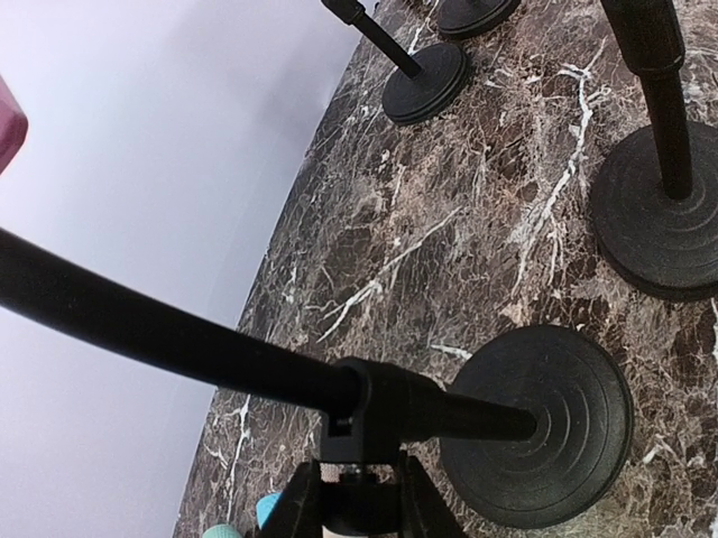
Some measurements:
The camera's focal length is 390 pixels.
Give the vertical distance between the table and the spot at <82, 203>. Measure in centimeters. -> Its height is 23.4cm.
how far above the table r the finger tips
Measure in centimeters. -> The tips are 13.5cm up.
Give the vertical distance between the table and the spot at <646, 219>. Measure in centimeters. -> Its height is 1.8cm.
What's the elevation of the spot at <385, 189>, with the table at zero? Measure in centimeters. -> It's 0.0cm up.
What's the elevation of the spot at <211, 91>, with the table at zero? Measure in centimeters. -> It's 15.3cm up.
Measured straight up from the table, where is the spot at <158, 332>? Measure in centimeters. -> Its height is 19.6cm.
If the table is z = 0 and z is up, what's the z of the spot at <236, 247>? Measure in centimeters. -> Its height is 2.6cm.
